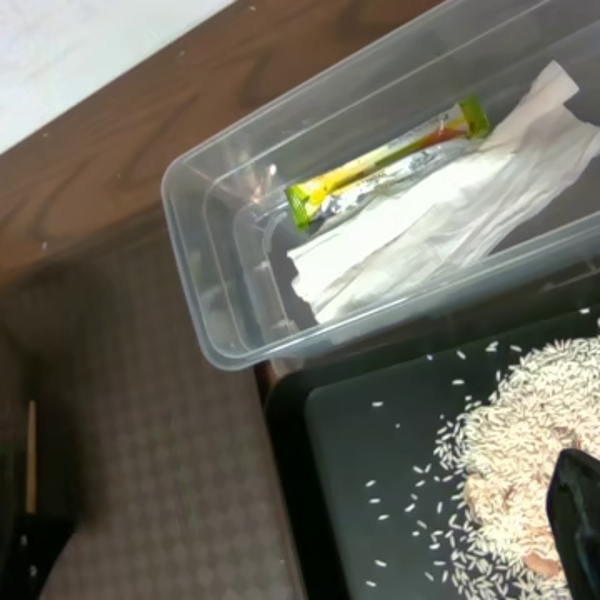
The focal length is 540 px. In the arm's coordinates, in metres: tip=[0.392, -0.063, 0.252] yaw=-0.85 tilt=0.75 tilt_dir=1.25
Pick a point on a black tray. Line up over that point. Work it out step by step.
Black tray: pixel (322, 417)
Going straight down, the gripper lands at: (462, 435)
Offset right in the image ≈ -0.089 m
Offset up in the image ≈ 0.011 m
Image right, in the arm's axes = (cos(yaw), sin(yaw)) = (cos(-0.85), sin(-0.85)) = (0.660, -0.751)
Image up, in the arm's axes = (-sin(yaw), cos(yaw)) = (0.751, 0.660)
Move = offset right × image right + offset up × image up = -0.089 × (0.660, -0.751) + 0.011 × (0.751, 0.660) = (-0.050, 0.074) m
New position = tip + move = (0.392, -0.063) + (-0.050, 0.074) = (0.342, 0.011) m
Length of the move = √((-0.050)² + 0.074²) = 0.089 m
Already lined up (within 0.02 m)? 0.089 ≥ 0.02, so no
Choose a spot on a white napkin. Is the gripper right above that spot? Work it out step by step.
White napkin: pixel (425, 230)
Going straight down, the gripper lands at: (462, 435)
Offset right in the image ≈ -0.012 m
Offset up in the image ≈ 0.127 m
Image right, in the arm's axes = (cos(yaw), sin(yaw)) = (cos(-0.85), sin(-0.85)) = (0.660, -0.751)
Image up, in the arm's axes = (-sin(yaw), cos(yaw)) = (0.751, 0.660)
Move = offset right × image right + offset up × image up = -0.012 × (0.660, -0.751) + 0.127 × (0.751, 0.660) = (0.087, 0.093) m
New position = tip + move = (0.392, -0.063) + (0.087, 0.093) = (0.479, 0.030) m
Length of the move = √(0.087² + 0.093²) = 0.127 m
Lined up (within 0.02 m)? 0.127 ≥ 0.02, so no
